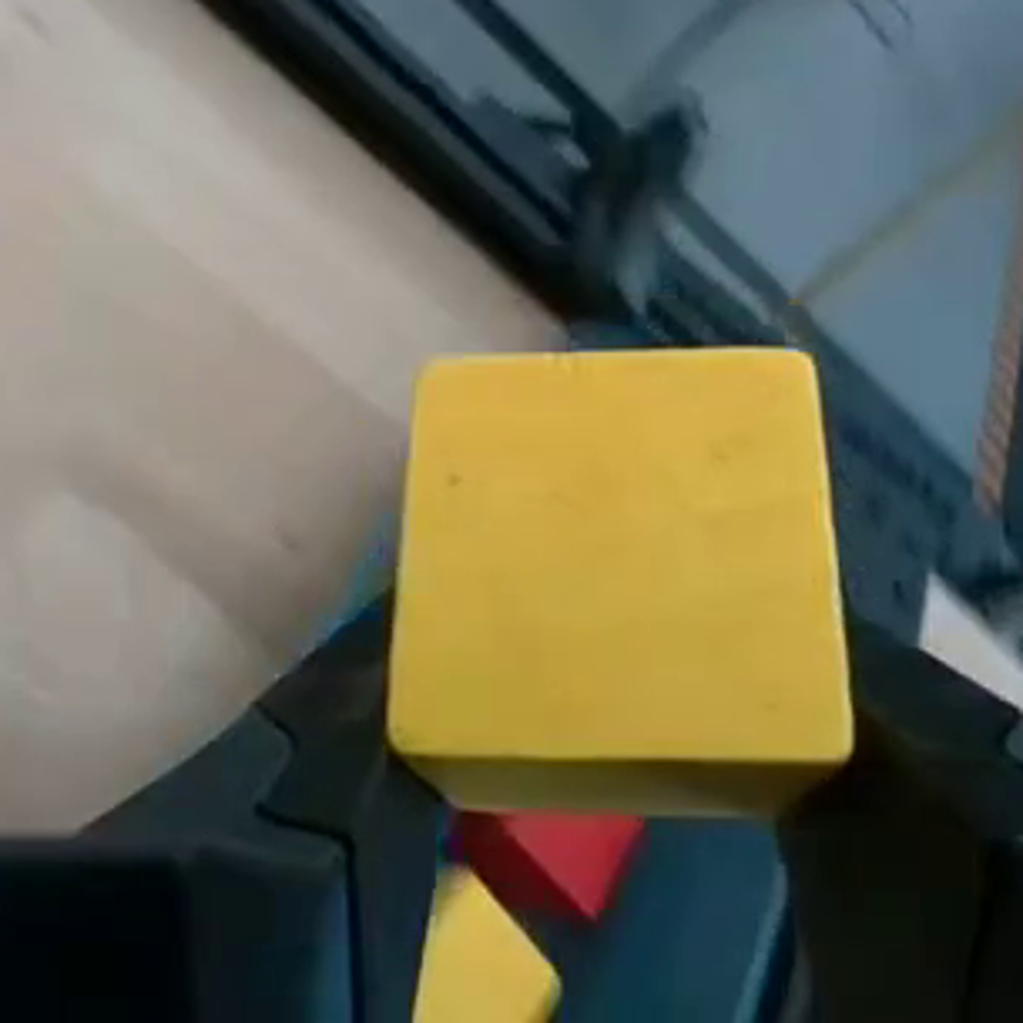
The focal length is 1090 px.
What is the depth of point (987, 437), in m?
2.134
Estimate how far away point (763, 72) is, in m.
2.054
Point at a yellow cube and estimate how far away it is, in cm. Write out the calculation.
Location: (615, 585)
Edge pixels: (620, 350), (620, 813)
Size in pixels = 813 - 350 = 463 px
Physical size: about 3.7 cm
Depth = focal length * physical size / size in pixels = 1090 * 3.7 / 463 = 8.7 cm
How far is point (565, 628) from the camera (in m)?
0.079
